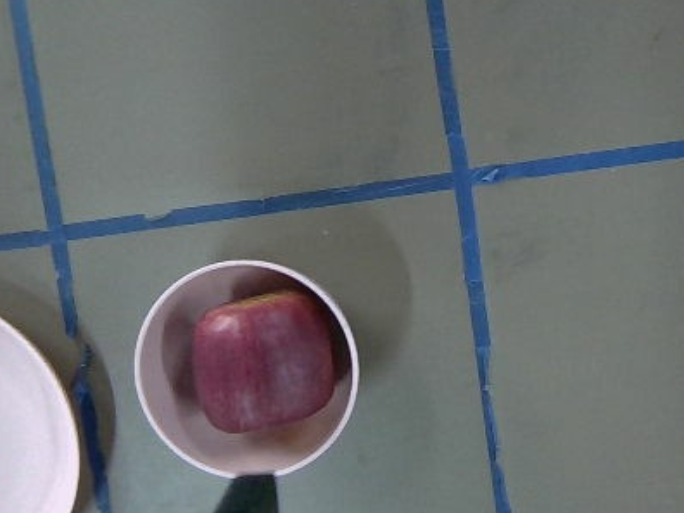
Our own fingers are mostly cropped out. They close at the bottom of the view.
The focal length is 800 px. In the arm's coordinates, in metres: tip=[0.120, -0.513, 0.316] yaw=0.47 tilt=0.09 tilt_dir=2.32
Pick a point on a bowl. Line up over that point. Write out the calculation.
Bowl: pixel (284, 448)
Spot straight below the gripper: (498, 290)
Offset right in the image ≈ -0.120 m
Offset up in the image ≈ -0.080 m
Image right, in the arm's axes = (cos(yaw), sin(yaw)) = (cos(0.47), sin(0.47)) = (0.892, 0.453)
Image up, in the arm's axes = (-sin(yaw), cos(yaw)) = (-0.453, 0.892)
Move = offset right · image right + offset up · image up = -0.120 · (0.892, 0.453) + (-0.080) · (-0.453, 0.892) = (-0.071, -0.126) m
New position = tip + move = (0.120, -0.513) + (-0.071, -0.126) = (0.049, -0.639) m
Length of the move = √((-0.071)² + (-0.126)²) = 0.145 m
Lined up already (within 0.02 m)? 0.145 ≥ 0.02, so no
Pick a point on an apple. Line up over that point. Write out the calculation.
Apple: pixel (265, 361)
Spot straight below the gripper: (498, 290)
Offset right in the image ≈ -0.122 m
Offset up in the image ≈ -0.026 m
Image right, in the arm's axes = (cos(yaw), sin(yaw)) = (cos(0.47), sin(0.47)) = (0.892, 0.453)
Image up, in the arm's axes = (-sin(yaw), cos(yaw)) = (-0.453, 0.892)
Move = offset right · image right + offset up · image up = -0.122 · (0.892, 0.453) + (-0.026) · (-0.453, 0.892) = (-0.097, -0.078) m
New position = tip + move = (0.120, -0.513) + (-0.097, -0.078) = (0.023, -0.591) m
Length of the move = √((-0.097)² + (-0.078)²) = 0.124 m
Lined up already (within 0.02 m)? 0.124 ≥ 0.02, so no
